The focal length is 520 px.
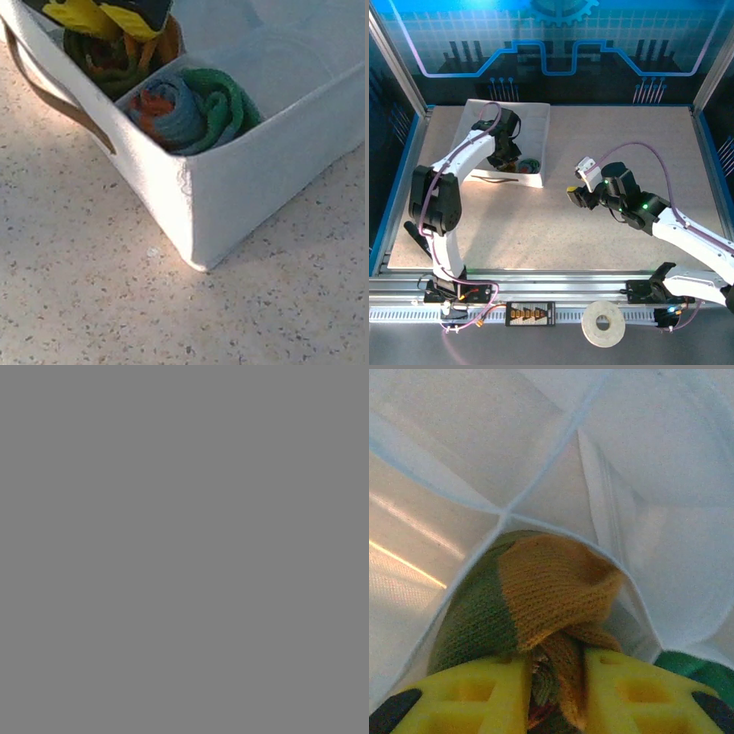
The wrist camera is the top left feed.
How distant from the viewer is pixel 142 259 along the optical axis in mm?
342

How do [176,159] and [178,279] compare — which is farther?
[178,279]

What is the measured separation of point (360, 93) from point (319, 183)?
0.083m

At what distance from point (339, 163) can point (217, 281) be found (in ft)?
0.454

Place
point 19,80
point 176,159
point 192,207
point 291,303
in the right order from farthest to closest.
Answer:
point 19,80 → point 291,303 → point 192,207 → point 176,159

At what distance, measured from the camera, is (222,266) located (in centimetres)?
33.8

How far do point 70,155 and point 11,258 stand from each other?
0.095 meters

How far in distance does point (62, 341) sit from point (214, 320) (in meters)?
0.093

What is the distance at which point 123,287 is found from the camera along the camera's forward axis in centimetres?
32.9

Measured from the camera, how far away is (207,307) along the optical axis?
31.9 centimetres

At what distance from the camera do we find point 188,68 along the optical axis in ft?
1.057

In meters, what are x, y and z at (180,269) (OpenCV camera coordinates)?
(-0.001, 0.057, 0.337)

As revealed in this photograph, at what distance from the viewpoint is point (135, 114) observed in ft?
1.003

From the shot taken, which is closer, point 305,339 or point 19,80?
point 305,339

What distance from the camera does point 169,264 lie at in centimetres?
33.9

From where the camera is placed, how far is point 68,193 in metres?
0.377

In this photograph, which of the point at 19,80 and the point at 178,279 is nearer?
the point at 178,279

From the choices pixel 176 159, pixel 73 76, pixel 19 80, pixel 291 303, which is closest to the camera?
pixel 176 159

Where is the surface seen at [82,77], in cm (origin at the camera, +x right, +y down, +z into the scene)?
(-5.3, -5.5, 28.4)

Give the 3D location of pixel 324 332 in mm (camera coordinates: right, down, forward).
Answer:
(87, 92, 307)

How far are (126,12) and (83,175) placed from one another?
5.74 inches

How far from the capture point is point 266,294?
1.065 feet

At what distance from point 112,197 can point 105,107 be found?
0.106 meters
